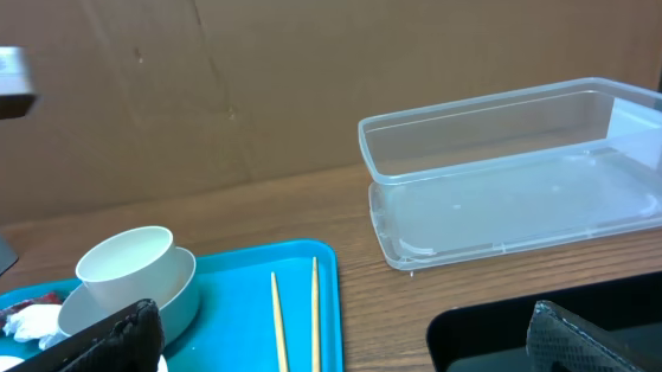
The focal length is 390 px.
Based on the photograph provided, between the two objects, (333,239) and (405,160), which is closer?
(333,239)

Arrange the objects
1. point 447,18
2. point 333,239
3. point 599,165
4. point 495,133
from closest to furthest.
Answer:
point 599,165 < point 333,239 < point 495,133 < point 447,18

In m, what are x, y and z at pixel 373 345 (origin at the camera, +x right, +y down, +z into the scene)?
(0.035, 0.128, 0.310)

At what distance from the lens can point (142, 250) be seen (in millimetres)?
357

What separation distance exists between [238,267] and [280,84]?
0.280 metres

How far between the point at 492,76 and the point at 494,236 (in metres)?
0.304

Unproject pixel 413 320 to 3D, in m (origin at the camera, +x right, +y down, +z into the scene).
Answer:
(0.070, 0.114, 0.324)

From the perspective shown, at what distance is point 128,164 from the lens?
634 millimetres

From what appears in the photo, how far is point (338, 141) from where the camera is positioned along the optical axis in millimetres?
620

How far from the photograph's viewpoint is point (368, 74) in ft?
1.870

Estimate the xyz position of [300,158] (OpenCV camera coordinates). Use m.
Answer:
(-0.050, -0.046, 0.633)

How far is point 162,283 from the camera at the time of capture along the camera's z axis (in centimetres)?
32.9

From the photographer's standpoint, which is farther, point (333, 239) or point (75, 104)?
point (75, 104)

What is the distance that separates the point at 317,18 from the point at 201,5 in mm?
159

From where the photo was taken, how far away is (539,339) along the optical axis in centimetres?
8.9

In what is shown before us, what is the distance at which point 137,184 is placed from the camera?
65.2 centimetres

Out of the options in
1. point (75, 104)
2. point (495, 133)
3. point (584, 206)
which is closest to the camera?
point (584, 206)

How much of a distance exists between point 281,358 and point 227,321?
0.262ft

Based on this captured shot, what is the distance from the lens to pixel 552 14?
53.2 cm

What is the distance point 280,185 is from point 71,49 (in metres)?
0.352

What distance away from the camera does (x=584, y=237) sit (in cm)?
36.7

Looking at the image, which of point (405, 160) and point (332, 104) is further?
point (332, 104)

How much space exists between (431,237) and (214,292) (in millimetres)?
231
